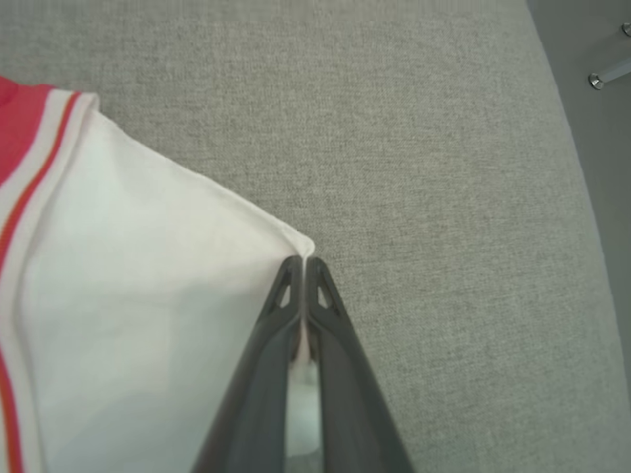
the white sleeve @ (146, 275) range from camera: 0.10 metres
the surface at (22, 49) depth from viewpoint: 0.10 metres
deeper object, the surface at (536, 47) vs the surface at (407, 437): The surface at (536, 47)
